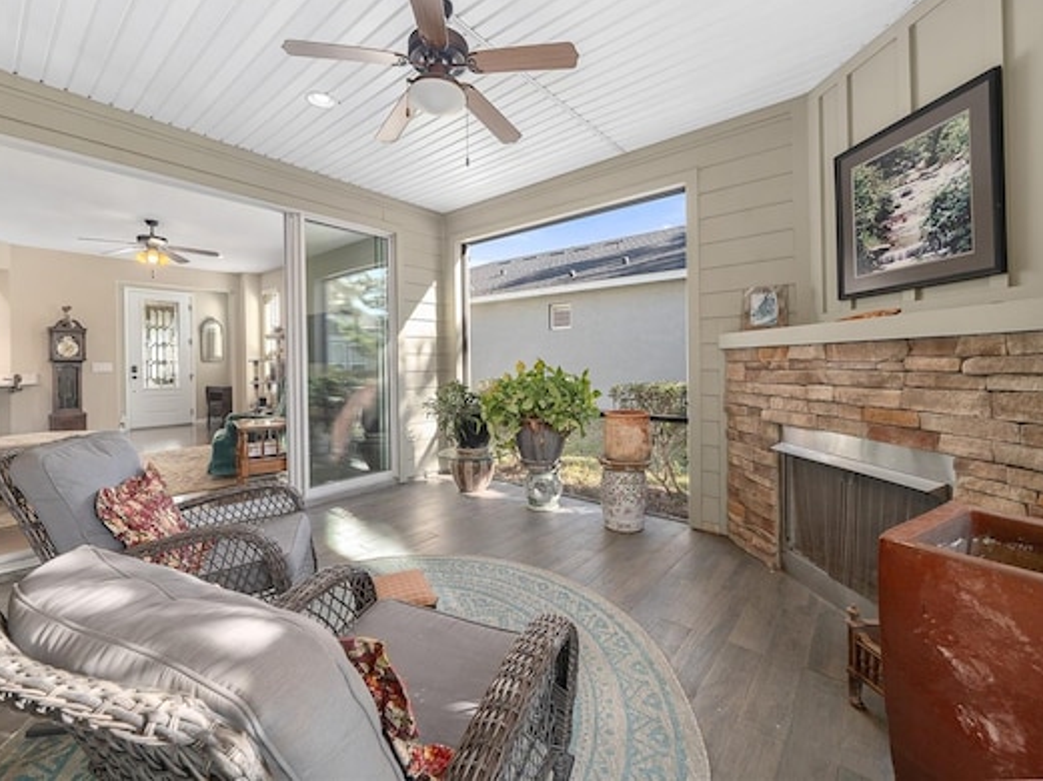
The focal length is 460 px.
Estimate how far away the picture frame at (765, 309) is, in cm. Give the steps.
Edge pixels: (743, 306), (788, 306)
Actual span ≈ 28.7 cm
Apparent span = 788 - 743 = 45 px
Depth = focal length · actual span / apparent span = 460 · 28.7 / 45 = 293.4 cm
